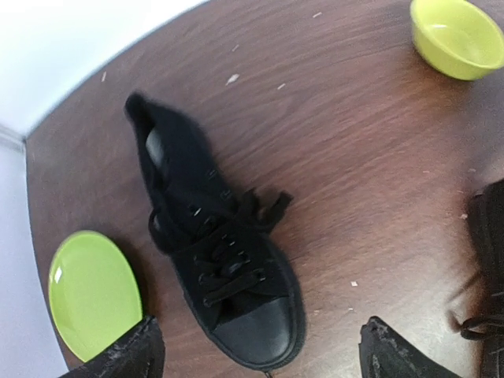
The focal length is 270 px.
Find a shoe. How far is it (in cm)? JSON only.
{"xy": [242, 293], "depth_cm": 17.2}
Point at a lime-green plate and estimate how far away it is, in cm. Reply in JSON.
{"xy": [95, 303], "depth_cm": 23.8}
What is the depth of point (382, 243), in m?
0.205
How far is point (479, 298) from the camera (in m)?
0.173
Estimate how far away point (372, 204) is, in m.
0.213
